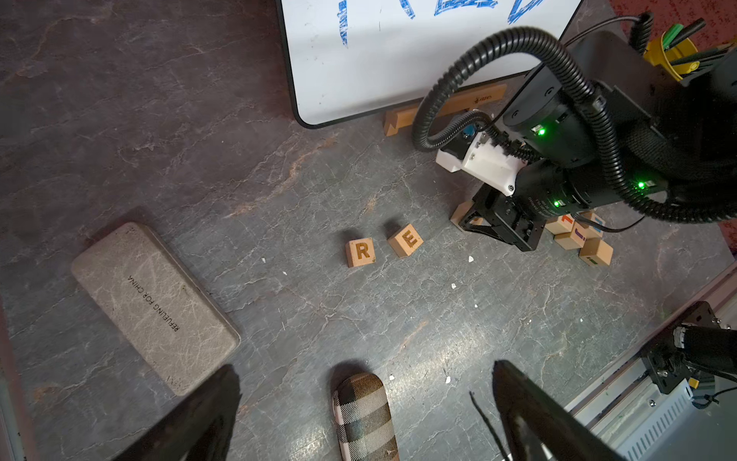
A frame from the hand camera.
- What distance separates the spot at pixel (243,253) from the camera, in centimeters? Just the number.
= 30.8
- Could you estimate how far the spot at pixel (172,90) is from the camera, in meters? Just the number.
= 0.321
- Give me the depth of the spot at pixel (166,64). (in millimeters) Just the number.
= 325
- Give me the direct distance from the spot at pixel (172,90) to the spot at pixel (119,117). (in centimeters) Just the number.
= 6.4
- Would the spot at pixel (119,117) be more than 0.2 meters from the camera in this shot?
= Yes.
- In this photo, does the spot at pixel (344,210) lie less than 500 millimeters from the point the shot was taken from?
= Yes.
